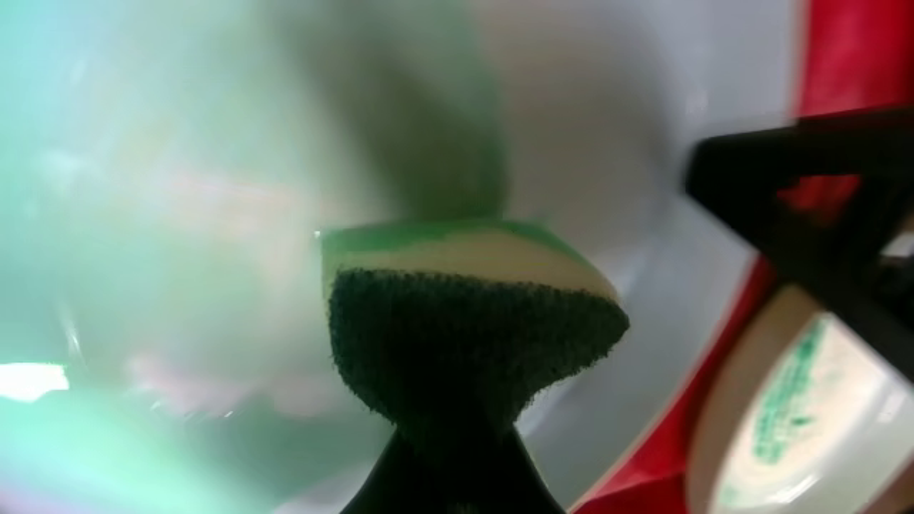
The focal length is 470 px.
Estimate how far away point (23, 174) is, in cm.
7.2
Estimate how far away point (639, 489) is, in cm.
20.2
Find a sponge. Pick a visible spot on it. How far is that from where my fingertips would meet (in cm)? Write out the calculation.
Where the fingertips would meet: pixel (454, 422), depth ≈ 9.5 cm
Sponge: pixel (474, 313), depth ≈ 6.1 cm
Forward = object depth - fingertip depth = 6.1 - 9.5 = -3.4 cm
Right of the fingertips ≈ 0.3 cm
Down from the fingertips ≈ -2.7 cm
Distance = sqrt(forward^2 + right^2 + down^2) = sqrt((-3.4)^2 + 0.3^2 + (-2.7)^2) = 4.4 cm
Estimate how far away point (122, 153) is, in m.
0.075
